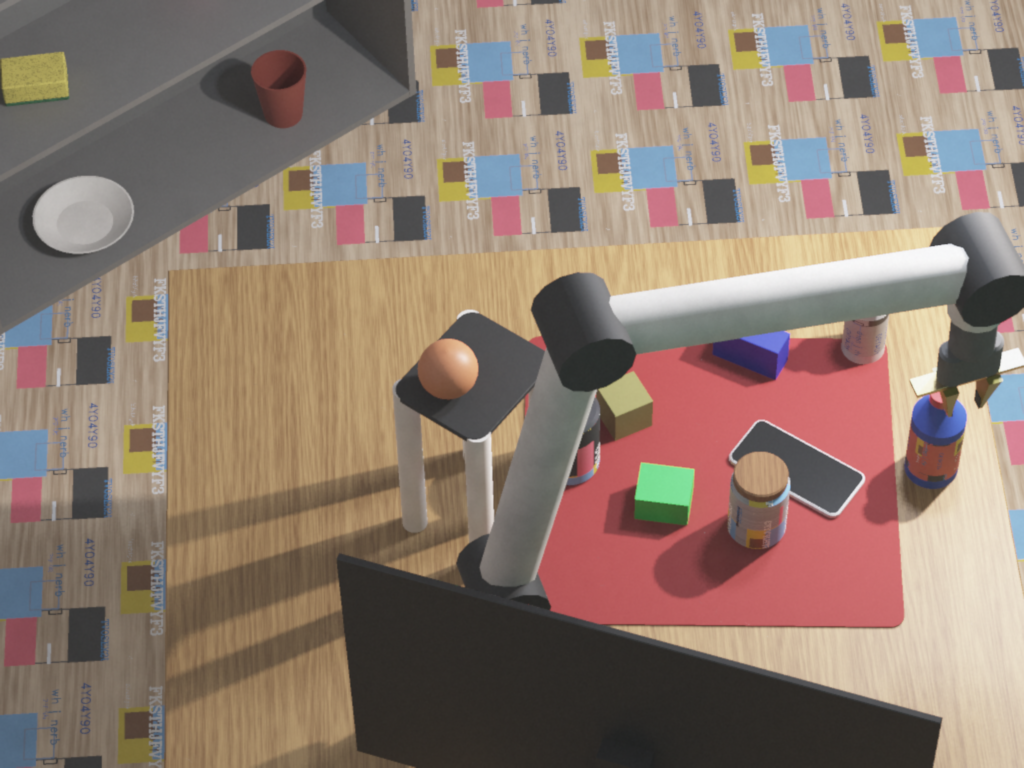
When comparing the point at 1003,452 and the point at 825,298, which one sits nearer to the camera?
the point at 825,298

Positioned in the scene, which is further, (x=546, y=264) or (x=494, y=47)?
(x=494, y=47)

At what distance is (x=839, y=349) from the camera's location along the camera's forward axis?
3.808 meters

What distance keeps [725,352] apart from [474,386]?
456 millimetres

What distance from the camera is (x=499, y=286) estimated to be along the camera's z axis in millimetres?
3878

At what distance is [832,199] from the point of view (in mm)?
4831

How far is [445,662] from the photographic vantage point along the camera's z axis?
3.153 metres

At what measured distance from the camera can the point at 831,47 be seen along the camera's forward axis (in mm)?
5023

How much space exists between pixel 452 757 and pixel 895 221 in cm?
175.9

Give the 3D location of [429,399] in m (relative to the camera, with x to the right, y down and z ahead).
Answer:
(-0.092, 0.017, 3.440)

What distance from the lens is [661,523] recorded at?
3.657 meters

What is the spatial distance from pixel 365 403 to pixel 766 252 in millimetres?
551

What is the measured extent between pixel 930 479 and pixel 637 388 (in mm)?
365

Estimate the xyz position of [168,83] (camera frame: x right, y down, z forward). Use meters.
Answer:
(-0.506, -0.443, 4.558)

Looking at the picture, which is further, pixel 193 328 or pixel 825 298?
pixel 193 328

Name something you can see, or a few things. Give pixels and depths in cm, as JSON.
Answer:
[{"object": "jar", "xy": [758, 500], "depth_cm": 355.2}, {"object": "ball", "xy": [447, 369], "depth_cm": 339.0}]

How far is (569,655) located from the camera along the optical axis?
3.063 metres

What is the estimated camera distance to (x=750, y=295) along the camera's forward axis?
10.139 ft
